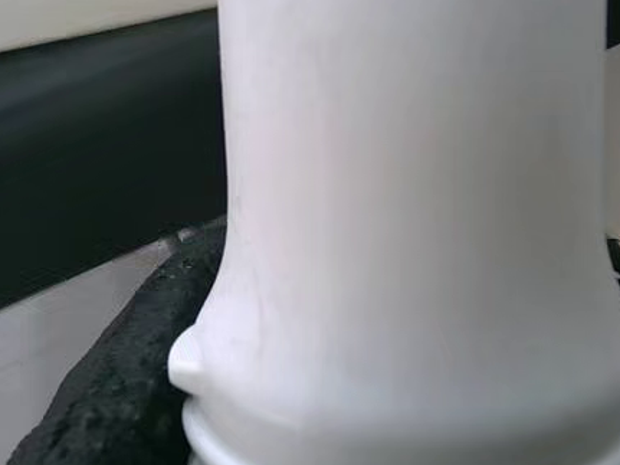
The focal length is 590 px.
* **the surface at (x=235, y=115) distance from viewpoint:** 2.5 in.
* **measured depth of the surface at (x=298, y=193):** 2.2 in.
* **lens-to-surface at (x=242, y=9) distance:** 2.4 in.
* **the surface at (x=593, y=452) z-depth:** 2.2 in.
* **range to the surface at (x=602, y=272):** 2.4 in.
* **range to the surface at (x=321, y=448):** 2.2 in.
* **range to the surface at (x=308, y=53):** 2.2 in.
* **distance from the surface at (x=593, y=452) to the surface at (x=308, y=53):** 1.9 in.
